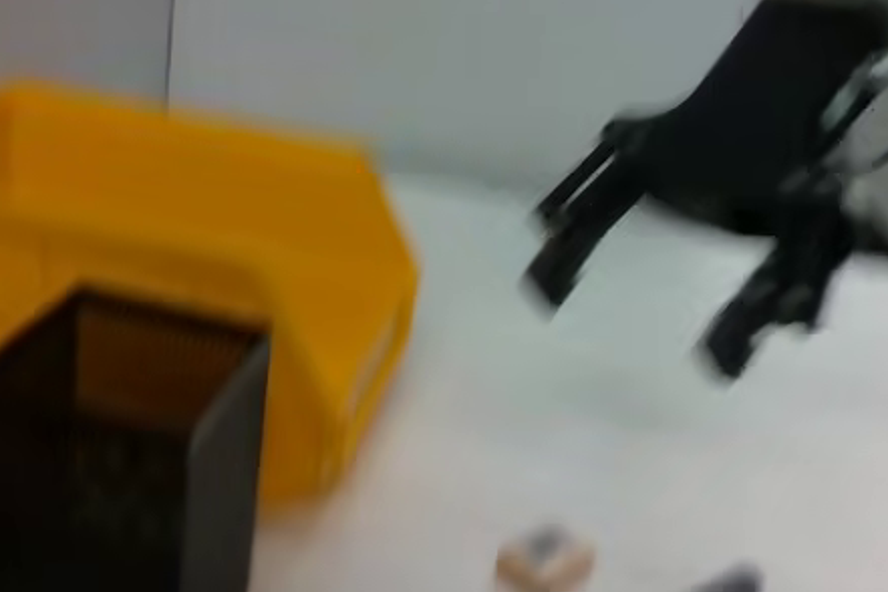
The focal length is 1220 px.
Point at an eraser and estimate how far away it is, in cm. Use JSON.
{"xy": [546, 564], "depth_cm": 45.5}
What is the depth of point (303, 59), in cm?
88.2
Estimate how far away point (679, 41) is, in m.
0.820
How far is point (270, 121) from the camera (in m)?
0.903
